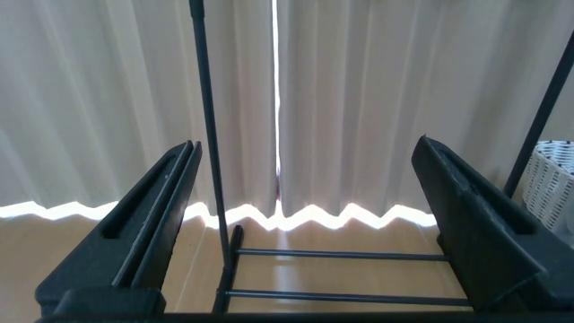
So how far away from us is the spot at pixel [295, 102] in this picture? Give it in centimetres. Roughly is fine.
Close to 90 centimetres.
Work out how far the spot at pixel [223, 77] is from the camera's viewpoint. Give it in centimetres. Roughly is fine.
The spot at pixel [223, 77] sits about 87 centimetres away.
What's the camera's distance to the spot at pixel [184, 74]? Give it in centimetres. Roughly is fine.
Roughly 88 centimetres from the viewpoint.
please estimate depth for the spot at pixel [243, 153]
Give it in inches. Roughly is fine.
It's roughly 39 inches from the lens.
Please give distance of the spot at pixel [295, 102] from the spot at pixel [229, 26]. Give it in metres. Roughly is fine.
Roughly 0.28 metres.
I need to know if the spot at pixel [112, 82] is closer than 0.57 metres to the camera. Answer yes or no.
no
